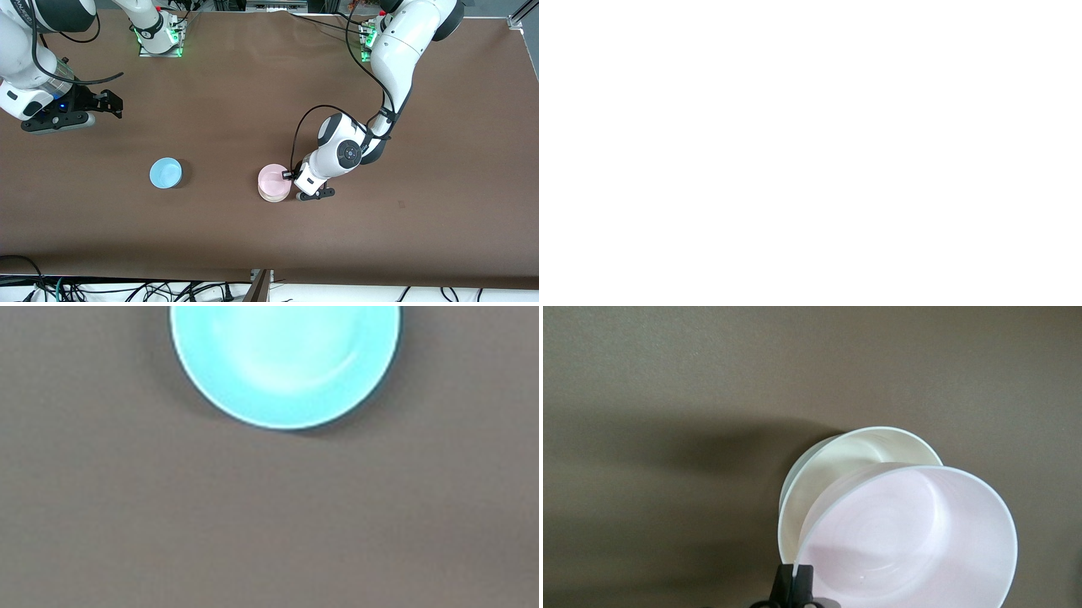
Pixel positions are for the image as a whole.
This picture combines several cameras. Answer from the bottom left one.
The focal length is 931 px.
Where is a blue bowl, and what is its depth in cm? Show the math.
Position in the image: (284, 314)
Edges: (171, 314), (401, 314)
Size in pixels = 401 - 171 = 230 px
Real size ≈ 12.5 cm
Distance = focal length × real size / size in pixels = 931 × 12.5 / 230 = 50.6 cm
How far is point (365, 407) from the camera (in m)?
0.540
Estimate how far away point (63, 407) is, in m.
0.536
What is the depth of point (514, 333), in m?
0.536
